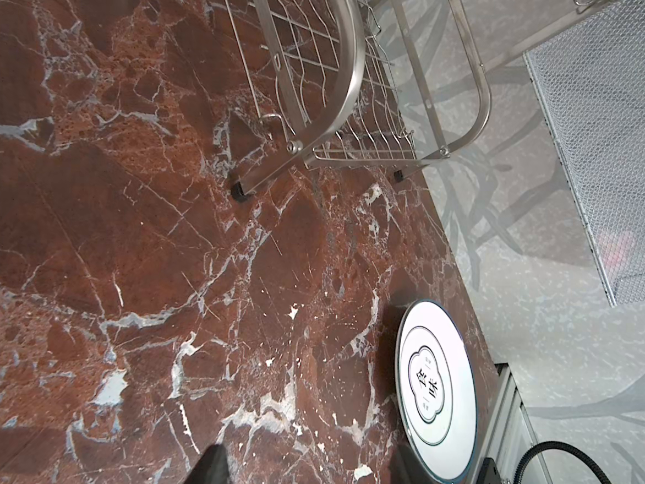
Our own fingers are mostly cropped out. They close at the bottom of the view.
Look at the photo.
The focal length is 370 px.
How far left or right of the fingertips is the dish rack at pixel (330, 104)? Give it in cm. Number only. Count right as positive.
1.3
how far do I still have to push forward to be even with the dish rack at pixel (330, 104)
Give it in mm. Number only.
192
